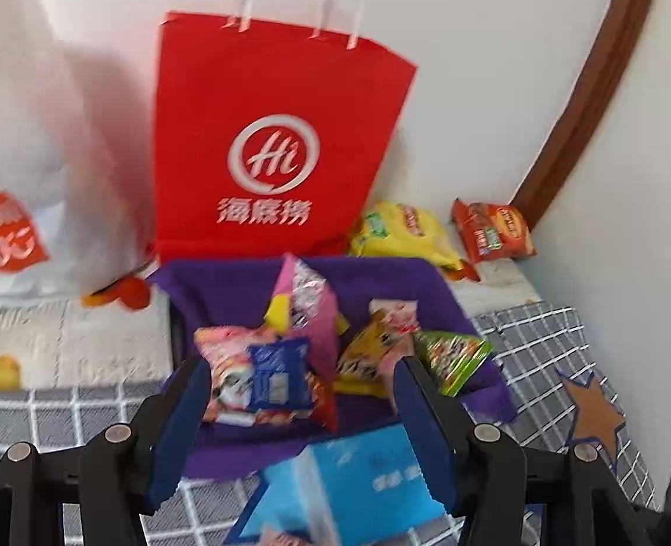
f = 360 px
Operator: What is the Euclidean distance between the spot at pixel [560, 301] and the spot at pixel [370, 151] (inches)?
Robot: 22.2
Operator: camera to the spot at pixel [560, 301] distance pls
Report lengths in inches.
Robot: 25.8
Operator: how far apart the spot at pixel [581, 210] and the spot at pixel [528, 374]
Report lengths in inches.
Robot: 15.2
Operator: Of the spot at pixel [581, 210] and the spot at pixel [354, 378], which one is farther from the camera?
Robot: spot at pixel [581, 210]
